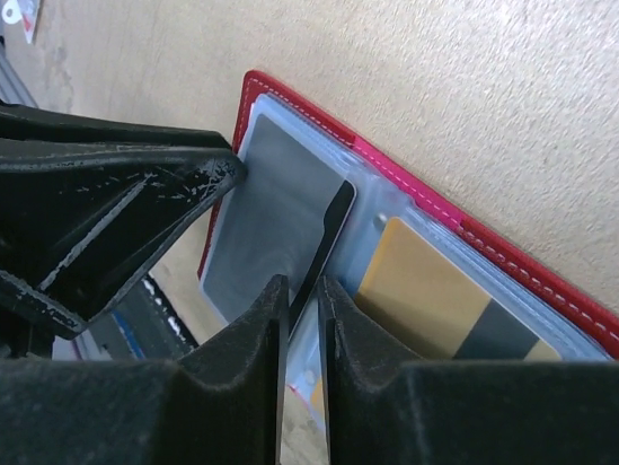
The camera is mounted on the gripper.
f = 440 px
Query: In this image, is the point at (60, 243) over 9cm away from the camera? (yes/no)
Result: Yes
Query: How far from the camera would you say the point at (224, 343) is in cm? A rough figure will do.
Result: 9
Query: the camera and the point at (484, 36) more than 25cm apart? (yes/no)
Result: No
Query: I'm trying to figure out if the point at (144, 305) or the point at (41, 221) is closer to the camera. Which?
Result: point at (41, 221)
Query: Verify: the point at (253, 324) has smaller depth from the camera than the point at (222, 54). (yes/no)
Result: Yes
